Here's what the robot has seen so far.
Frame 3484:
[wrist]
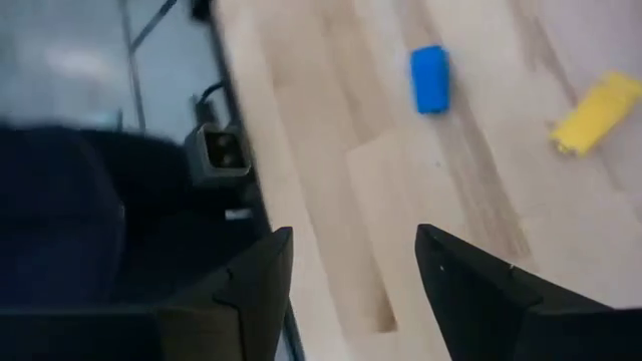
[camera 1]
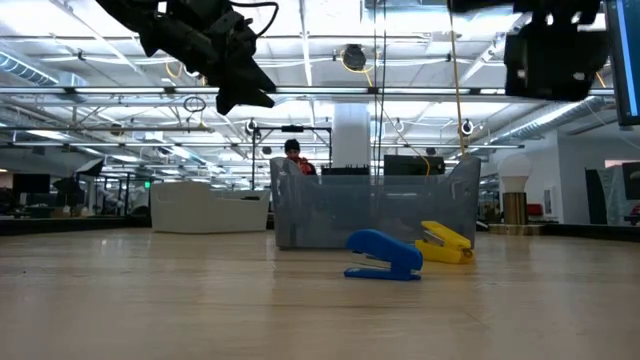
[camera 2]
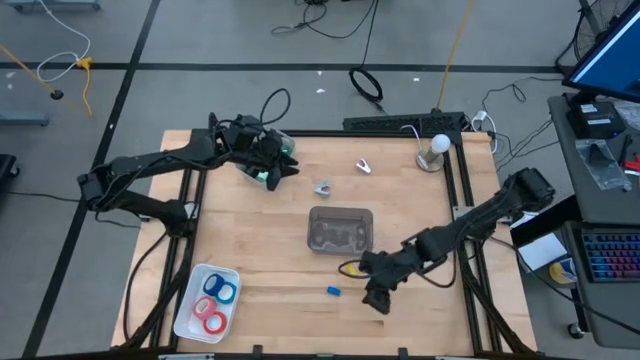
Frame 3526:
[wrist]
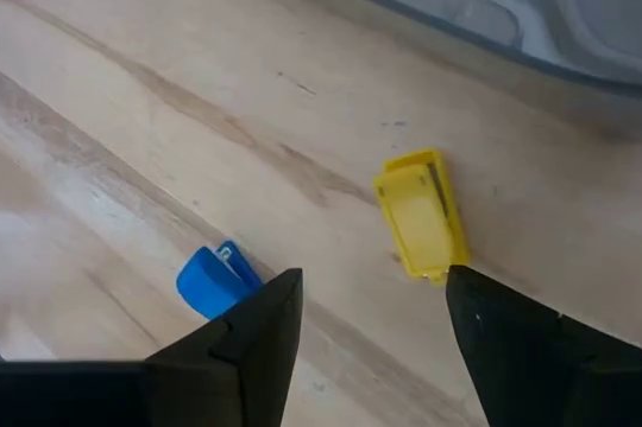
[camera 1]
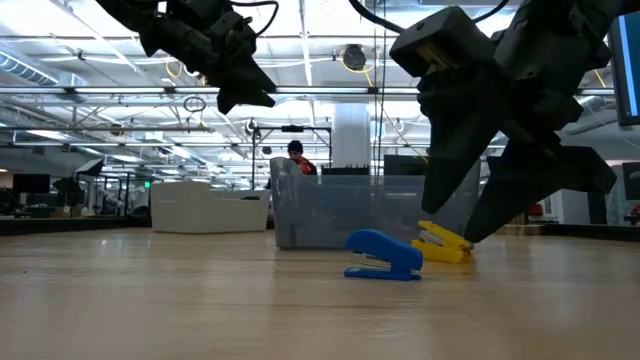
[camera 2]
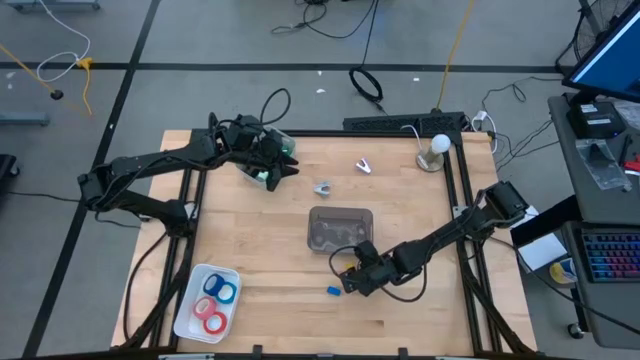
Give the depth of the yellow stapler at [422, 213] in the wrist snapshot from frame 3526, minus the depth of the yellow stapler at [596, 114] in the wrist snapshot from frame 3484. -4.1 cm
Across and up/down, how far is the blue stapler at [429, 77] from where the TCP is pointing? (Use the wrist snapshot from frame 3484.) Right 5.2 cm, up 4.7 cm
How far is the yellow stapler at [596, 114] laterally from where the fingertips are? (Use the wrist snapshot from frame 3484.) Right 11.5 cm
